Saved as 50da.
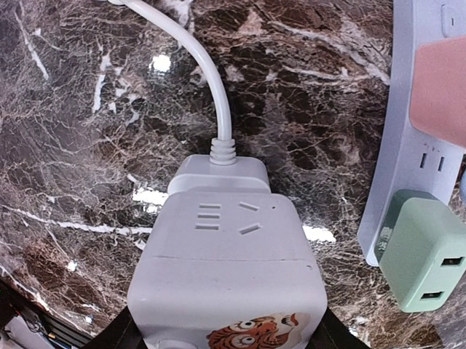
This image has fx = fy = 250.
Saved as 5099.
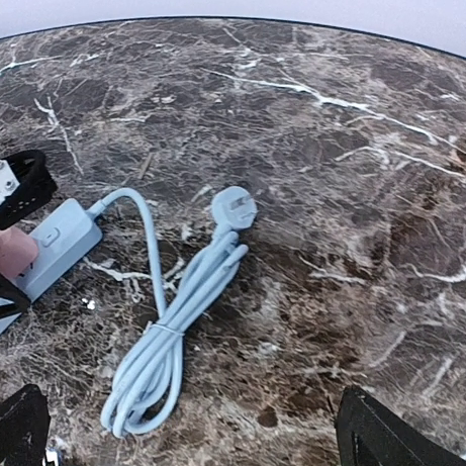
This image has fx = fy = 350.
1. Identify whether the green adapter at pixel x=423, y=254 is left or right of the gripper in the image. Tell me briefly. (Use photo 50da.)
Right!
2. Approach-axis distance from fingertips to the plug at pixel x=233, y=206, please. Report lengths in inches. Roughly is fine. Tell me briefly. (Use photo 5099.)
Estimated 8 inches.
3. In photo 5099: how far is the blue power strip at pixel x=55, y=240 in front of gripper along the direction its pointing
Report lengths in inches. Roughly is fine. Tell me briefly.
Roughly 8 inches ahead of the tips.
